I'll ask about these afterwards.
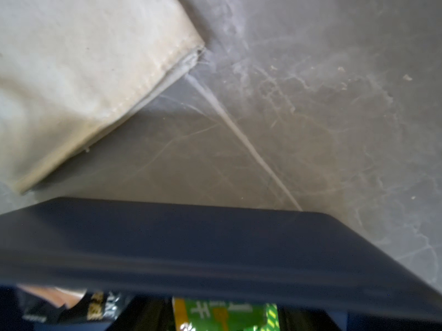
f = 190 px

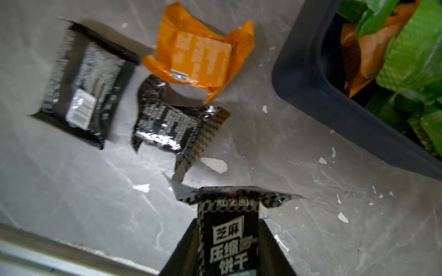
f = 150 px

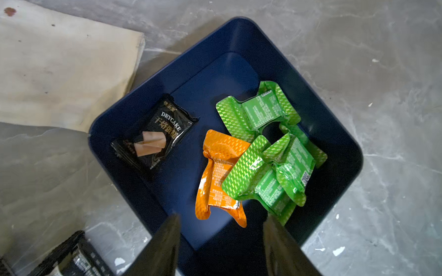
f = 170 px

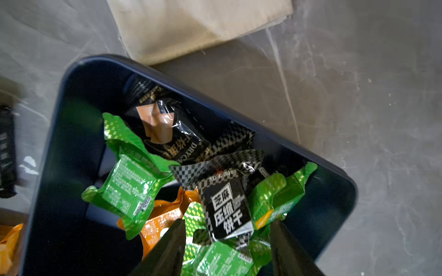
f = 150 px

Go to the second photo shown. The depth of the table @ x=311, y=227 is 0.176 meters.
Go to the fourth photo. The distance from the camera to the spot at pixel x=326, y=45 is 0.142 meters.
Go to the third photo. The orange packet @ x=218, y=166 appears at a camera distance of 0.178 meters.
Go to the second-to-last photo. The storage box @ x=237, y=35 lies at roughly 0.184 meters from the camera.
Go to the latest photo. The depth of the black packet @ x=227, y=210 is 0.114 meters.
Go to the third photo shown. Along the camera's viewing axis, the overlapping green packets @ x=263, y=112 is 0.191 meters out.
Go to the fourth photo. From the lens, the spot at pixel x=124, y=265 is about 0.167 meters away.
